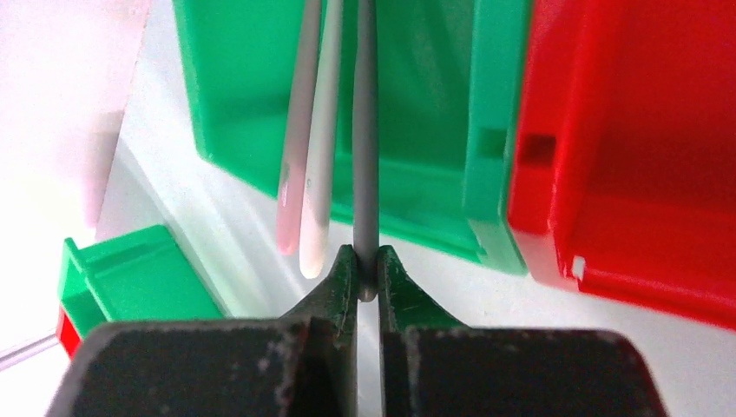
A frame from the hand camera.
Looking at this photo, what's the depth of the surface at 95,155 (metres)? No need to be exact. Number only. 0.39
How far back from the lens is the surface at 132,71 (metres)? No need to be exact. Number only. 0.33
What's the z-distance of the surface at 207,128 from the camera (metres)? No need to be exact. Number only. 0.14
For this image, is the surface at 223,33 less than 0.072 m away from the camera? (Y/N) N.
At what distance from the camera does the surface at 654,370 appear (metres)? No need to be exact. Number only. 0.15
